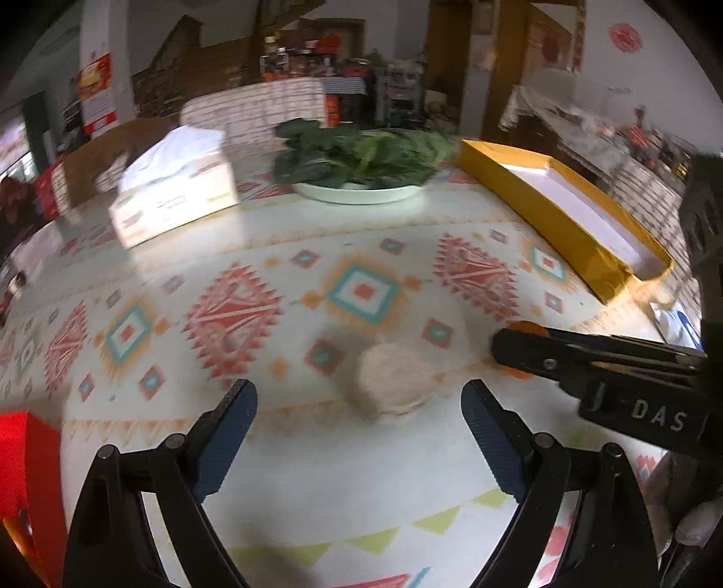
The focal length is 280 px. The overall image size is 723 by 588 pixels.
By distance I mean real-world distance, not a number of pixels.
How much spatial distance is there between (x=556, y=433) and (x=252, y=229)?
282mm

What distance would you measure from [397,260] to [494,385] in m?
0.116

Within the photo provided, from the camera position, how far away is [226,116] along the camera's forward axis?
0.547 meters

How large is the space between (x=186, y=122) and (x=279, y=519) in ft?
2.713

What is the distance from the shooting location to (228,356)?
0.149 meters

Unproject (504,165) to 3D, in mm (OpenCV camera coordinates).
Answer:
(243, -235, 380)

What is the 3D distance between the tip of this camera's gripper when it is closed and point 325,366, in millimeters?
26

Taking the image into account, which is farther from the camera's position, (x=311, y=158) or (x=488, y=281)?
(x=311, y=158)

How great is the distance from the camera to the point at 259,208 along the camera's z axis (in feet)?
0.861

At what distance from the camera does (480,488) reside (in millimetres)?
103

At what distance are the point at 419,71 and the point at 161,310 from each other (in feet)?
12.999

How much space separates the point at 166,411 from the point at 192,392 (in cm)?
2.1

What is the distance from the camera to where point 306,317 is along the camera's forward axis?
0.171 m

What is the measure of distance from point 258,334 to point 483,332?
141mm

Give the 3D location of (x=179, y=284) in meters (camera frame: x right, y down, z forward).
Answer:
(-0.144, -0.016, 0.188)

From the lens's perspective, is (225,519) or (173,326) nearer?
(225,519)

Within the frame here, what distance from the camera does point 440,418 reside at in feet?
0.426

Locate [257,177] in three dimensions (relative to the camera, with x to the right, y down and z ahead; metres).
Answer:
(-0.134, -0.166, 0.320)

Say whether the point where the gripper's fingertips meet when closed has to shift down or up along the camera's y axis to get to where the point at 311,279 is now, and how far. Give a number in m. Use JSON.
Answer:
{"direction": "up", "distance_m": 0.053}

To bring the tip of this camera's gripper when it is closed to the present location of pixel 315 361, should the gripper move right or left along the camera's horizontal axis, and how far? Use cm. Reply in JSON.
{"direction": "left", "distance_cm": 2.4}

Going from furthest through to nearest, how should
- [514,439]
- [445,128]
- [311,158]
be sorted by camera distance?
1. [445,128]
2. [311,158]
3. [514,439]

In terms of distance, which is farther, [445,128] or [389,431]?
[445,128]

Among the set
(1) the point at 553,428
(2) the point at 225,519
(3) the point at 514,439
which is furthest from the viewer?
(1) the point at 553,428

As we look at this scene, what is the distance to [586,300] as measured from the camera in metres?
0.190

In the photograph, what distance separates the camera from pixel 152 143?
498mm

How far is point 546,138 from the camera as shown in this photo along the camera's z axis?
103.6 cm

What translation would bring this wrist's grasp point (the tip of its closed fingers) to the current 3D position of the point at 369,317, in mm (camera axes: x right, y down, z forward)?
(6, -27, 42)
